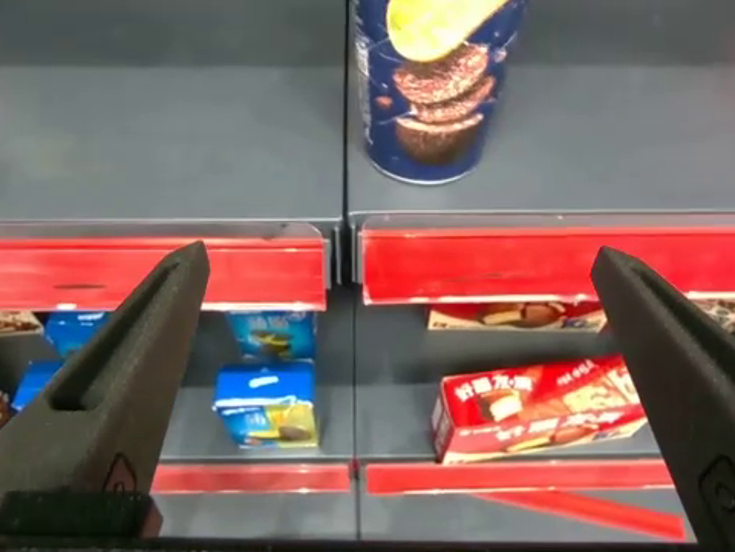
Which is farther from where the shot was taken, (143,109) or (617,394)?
(617,394)

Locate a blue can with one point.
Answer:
[435, 92]

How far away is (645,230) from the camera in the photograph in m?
0.244

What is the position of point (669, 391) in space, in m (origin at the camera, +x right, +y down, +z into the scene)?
(0.056, 0.022, 0.093)

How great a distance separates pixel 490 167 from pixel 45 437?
9.48 inches

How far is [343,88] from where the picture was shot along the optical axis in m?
0.314

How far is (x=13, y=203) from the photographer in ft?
0.847

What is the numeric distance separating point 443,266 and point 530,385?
0.305 metres

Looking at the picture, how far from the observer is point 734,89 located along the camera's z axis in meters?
0.308

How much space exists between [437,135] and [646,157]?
0.414ft

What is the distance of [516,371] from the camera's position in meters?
0.513

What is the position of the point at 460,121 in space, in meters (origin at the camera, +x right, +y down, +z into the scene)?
(0.043, -0.071, 0.231)

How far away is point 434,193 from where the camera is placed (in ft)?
0.841

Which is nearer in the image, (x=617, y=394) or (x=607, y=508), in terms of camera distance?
(x=617, y=394)

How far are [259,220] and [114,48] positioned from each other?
201 millimetres

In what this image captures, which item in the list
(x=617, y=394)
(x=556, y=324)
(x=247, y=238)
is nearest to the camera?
(x=247, y=238)

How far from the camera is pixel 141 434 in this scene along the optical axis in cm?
8.6

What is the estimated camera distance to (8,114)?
0.992 ft
